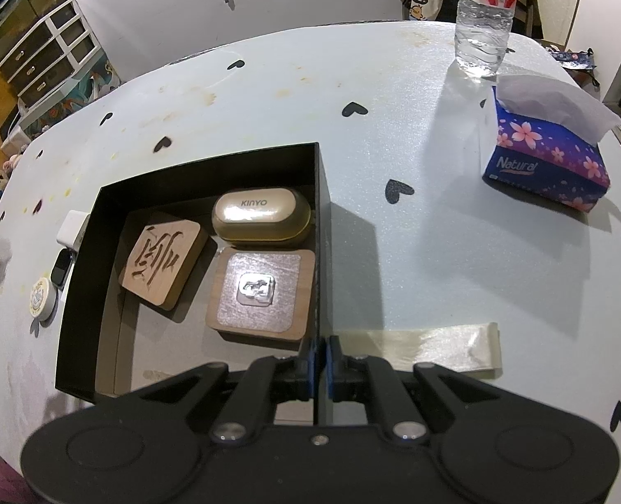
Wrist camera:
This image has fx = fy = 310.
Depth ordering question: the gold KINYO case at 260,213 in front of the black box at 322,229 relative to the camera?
no

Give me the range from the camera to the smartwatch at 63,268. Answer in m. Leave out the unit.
0.267

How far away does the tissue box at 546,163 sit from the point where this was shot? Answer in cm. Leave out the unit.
17.7

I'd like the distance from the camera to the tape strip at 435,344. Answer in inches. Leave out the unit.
7.0

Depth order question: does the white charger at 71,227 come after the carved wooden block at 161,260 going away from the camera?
yes

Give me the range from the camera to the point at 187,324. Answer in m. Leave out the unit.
0.221

